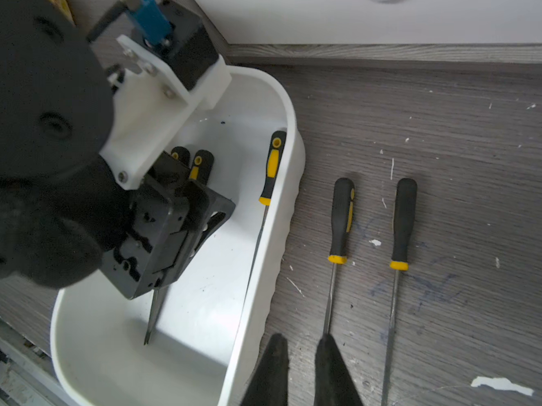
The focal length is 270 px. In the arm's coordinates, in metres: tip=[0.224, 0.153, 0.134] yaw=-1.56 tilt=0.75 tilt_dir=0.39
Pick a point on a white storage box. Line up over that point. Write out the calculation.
White storage box: pixel (163, 386)
Where the gripper would land: (360, 299)
Offset right in the picture ~ -0.152 m
Offset up in the picture ~ -0.064 m
Picture right, in the arm's axes = (cos(yaw), sin(yaw)) = (cos(-1.56), sin(-1.56)) = (0.011, -1.000)
Picture up, in the arm's axes = (-sin(yaw), cos(yaw)) = (1.000, 0.011)
Move = offset right * picture right + offset up * picture up = -0.152 * (0.011, -1.000) + (-0.064) * (1.000, 0.011) = (-0.066, 0.151) m
Goal = tip + move = (0.224, 0.153) + (-0.066, 0.151) = (0.158, 0.304) m
Distance to move = sqrt((-0.066)**2 + 0.151**2) = 0.165 m
Already lined up (within 0.02 m)? 0.165 >= 0.02, so no
